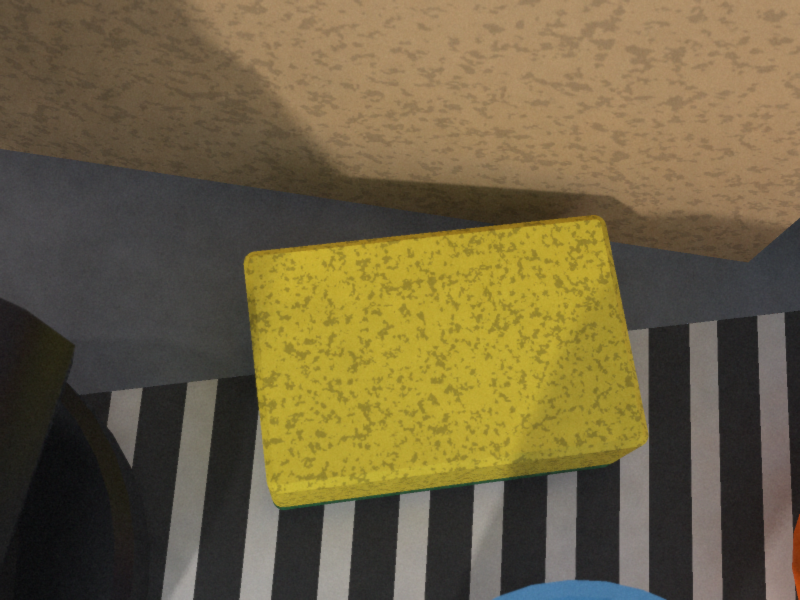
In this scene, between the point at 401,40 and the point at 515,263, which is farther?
the point at 515,263

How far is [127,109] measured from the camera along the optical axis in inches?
11.62

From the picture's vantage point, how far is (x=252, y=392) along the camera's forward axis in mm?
318

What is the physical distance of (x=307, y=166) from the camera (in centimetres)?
31.5

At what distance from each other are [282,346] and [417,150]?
6.3 centimetres

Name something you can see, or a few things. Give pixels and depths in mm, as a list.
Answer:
- sponge (440,360): 283 mm

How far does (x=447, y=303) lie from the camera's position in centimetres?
28.7

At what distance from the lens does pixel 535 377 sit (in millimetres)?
283

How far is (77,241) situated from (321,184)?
7.3 centimetres

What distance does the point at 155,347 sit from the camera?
1.047 ft

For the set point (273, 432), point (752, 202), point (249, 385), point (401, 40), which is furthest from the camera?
point (249, 385)

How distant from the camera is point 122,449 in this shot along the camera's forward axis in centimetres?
31.1

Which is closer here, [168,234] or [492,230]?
[492,230]

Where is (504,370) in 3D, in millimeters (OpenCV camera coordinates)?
(27, 18, 283)

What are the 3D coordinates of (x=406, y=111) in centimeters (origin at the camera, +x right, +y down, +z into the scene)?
(0.2, -4.6, 27.5)

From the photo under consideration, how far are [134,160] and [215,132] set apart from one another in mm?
39

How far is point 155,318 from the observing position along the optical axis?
322 mm

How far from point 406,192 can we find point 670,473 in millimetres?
111
